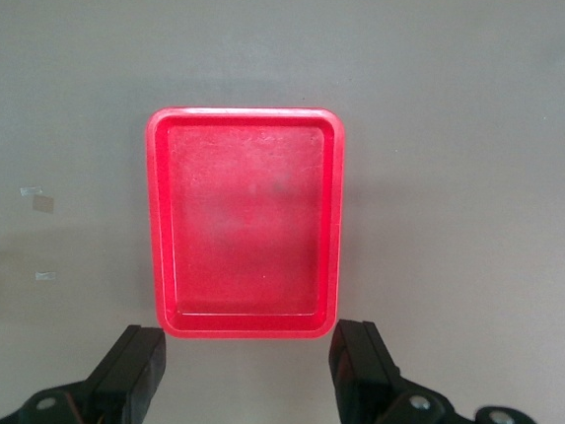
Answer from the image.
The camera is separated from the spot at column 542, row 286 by 23.3 in.
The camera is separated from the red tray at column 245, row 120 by 20.1 in.
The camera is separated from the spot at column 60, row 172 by 21.1 in.
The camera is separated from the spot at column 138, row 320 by 23.1 in.
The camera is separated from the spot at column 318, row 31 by 19.9 in.
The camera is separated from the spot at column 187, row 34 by 19.7 in.
